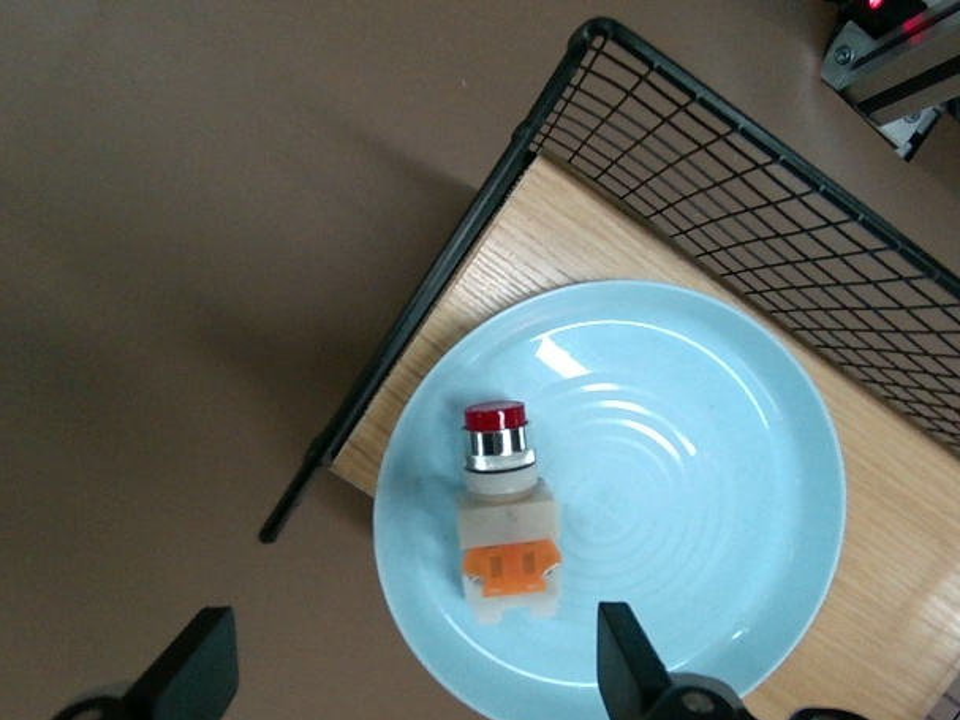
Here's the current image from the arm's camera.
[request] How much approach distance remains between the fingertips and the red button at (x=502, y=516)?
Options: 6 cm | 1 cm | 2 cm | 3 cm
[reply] 6 cm
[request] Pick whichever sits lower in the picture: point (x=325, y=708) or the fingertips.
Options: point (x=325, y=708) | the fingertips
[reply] point (x=325, y=708)
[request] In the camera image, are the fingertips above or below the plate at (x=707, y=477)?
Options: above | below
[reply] below
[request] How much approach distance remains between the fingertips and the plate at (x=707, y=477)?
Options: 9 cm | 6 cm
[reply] 9 cm
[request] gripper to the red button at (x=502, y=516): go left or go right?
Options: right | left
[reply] right
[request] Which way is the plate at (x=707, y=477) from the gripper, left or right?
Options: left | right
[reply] right
